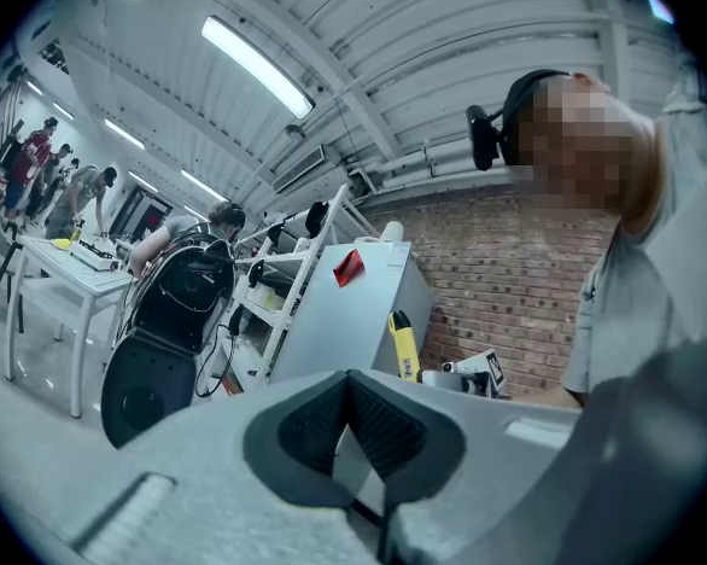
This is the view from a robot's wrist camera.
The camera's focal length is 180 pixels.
Question: How far is pixel (488, 214) from where the picture was taken (centimetres)? Leave out the unit.
Answer: 114.0

Question: Determine the distance from pixel (348, 437) to pixel (488, 214). Give it in centimetres. Leave out the unit.
Answer: 159.8

Question: Does pixel (386, 143) lie beyond 300 centimetres of the camera? Answer yes or no.
Answer: no

Question: what depth is pixel (348, 437) at
Give it in centimetres. Leave out the unit.
Answer: 54.6

Question: Quick one: depth of pixel (468, 245) (centimetres)? Leave out the unit.
Answer: 115.2

